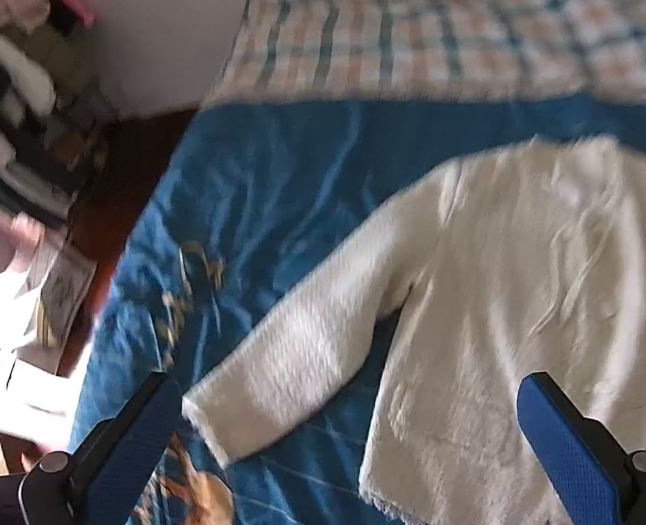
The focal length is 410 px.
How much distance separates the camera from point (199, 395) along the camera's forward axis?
0.518m

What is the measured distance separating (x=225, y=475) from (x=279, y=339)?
0.201m

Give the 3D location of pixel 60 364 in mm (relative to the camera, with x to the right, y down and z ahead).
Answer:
(-1014, 392, 1296)

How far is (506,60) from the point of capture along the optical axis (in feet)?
2.081

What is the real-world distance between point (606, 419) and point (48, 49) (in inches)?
63.72

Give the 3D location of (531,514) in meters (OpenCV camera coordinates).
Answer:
(0.219, 0.274, 0.334)

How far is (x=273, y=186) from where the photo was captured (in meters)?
0.666

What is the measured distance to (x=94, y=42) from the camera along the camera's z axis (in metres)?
1.302

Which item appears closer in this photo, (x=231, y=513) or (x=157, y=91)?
(x=231, y=513)

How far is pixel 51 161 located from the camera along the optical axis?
1133mm

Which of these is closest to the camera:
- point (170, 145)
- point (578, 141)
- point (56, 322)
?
point (578, 141)

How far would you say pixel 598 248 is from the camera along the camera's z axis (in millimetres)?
442

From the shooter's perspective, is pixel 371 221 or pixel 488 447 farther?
pixel 371 221

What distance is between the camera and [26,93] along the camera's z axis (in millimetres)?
942

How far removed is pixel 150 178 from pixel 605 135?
5.057 feet

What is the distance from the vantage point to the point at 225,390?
1.709 feet

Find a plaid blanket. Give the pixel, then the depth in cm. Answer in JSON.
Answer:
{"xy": [450, 29], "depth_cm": 71.7}

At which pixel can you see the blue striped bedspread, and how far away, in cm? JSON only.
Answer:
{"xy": [277, 216], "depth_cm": 63.5}

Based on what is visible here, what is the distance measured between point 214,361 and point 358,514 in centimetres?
29.1

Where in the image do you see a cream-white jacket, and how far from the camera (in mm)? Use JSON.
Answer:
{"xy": [556, 316], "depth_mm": 432}
